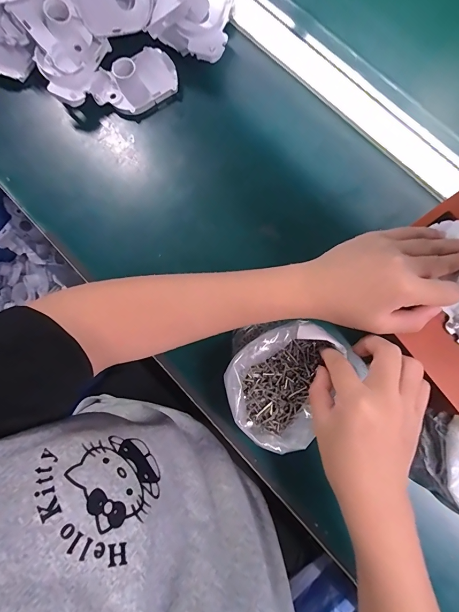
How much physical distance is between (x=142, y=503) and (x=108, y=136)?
0.391m

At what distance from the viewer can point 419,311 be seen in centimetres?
26.6

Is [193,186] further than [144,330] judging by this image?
Yes

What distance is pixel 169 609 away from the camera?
0.207m

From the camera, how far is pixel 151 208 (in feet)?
1.280

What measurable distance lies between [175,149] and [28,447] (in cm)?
34.2

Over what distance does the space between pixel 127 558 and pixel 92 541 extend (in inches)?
0.95

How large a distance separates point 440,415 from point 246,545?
20.6 centimetres

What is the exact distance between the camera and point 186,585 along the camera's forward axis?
0.729ft

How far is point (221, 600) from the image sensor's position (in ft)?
0.713

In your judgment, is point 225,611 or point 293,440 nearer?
point 225,611

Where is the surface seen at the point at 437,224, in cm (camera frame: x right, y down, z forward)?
(18.0, -7.1, 28.8)

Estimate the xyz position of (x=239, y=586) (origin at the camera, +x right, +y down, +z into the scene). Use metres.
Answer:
(0.007, 0.200, 0.234)

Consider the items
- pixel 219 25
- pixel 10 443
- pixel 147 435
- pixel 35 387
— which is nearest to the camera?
pixel 10 443

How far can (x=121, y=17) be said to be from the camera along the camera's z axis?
0.384 m

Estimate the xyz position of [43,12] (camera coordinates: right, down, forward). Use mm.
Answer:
(-194, -306, 347)

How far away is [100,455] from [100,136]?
360 millimetres

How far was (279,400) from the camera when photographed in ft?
0.998

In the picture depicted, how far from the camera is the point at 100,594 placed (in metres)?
0.183

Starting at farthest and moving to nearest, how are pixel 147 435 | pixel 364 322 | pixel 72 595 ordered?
1. pixel 147 435
2. pixel 364 322
3. pixel 72 595

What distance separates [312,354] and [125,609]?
0.227 metres

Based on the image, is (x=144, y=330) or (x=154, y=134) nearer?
(x=144, y=330)

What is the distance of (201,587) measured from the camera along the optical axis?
222 mm
